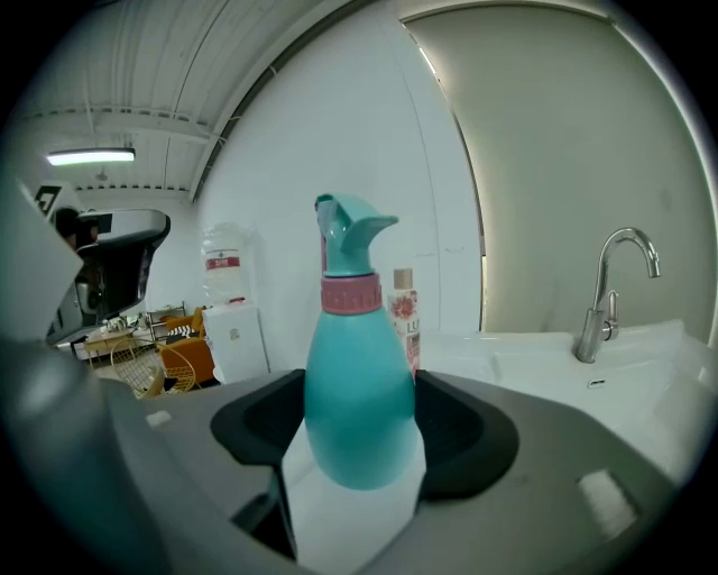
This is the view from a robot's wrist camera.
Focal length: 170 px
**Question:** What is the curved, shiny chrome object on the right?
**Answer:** A sink faucet

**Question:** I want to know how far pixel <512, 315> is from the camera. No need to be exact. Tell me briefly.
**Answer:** Roughly 423 mm.

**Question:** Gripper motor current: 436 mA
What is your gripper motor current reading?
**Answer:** My gripper motor current reads 436 mA.

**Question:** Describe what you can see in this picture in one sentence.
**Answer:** A gripper holds a teal spray bottle with a pink collar in front of a white sink with a chrome faucet, with a water dispenser and some furniture in the room to the left.

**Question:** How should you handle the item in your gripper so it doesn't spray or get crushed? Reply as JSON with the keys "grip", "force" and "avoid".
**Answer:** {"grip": "hold it around the body and keep it upright", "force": "gentle but firm", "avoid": "pressing the trigger or squeezing hard"}

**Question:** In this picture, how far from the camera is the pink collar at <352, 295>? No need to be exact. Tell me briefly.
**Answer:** 71 mm or so.

